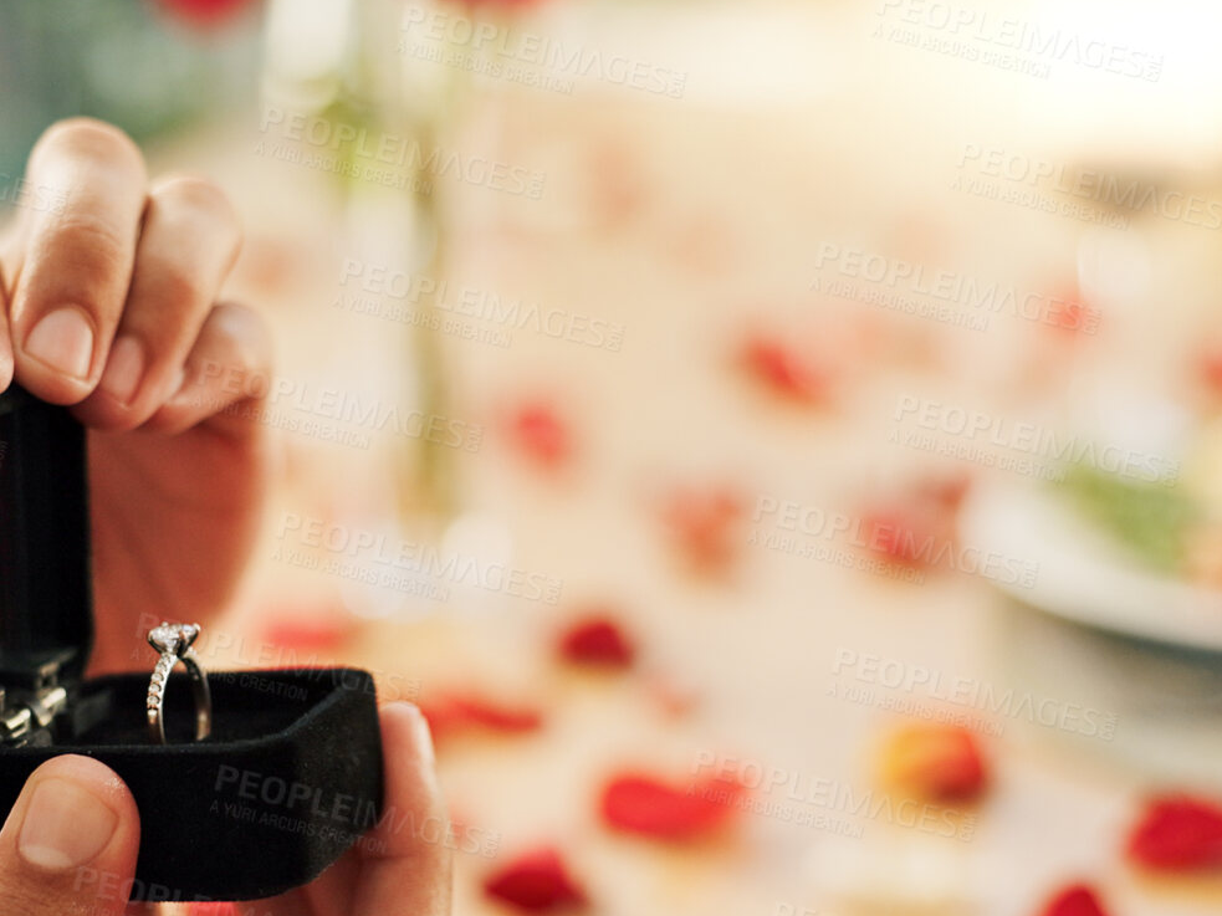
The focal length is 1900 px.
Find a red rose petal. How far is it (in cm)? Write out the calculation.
Position in the image: (666, 807)
Opposite edges: (599, 807), (737, 807)
Apparent size = 737 - 599 = 138 px
Actual size ≈ 4.0 cm
Distance = focal length * actual size / apparent size = 1900 * 4.0 / 138 = 55.1 cm
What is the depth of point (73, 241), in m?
0.410
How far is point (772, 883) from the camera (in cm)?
52.3
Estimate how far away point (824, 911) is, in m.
0.508
